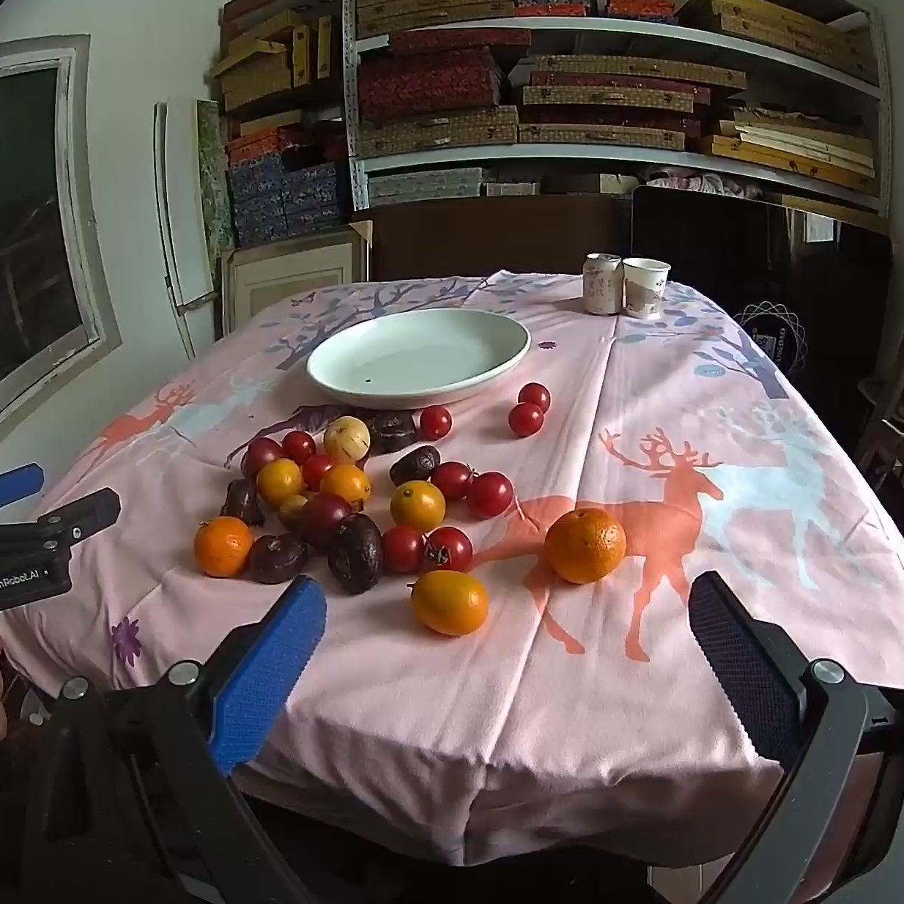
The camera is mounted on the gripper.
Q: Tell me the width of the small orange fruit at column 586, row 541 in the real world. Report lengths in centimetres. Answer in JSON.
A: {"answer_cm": 4.6}
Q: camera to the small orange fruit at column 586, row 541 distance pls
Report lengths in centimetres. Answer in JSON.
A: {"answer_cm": 24.5}
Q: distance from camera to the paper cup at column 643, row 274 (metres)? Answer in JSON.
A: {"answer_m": 0.611}
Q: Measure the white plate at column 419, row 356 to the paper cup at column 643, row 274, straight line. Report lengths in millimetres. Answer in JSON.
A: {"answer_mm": 348}
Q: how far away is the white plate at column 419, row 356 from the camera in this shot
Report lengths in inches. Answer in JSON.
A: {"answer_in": 21.2}
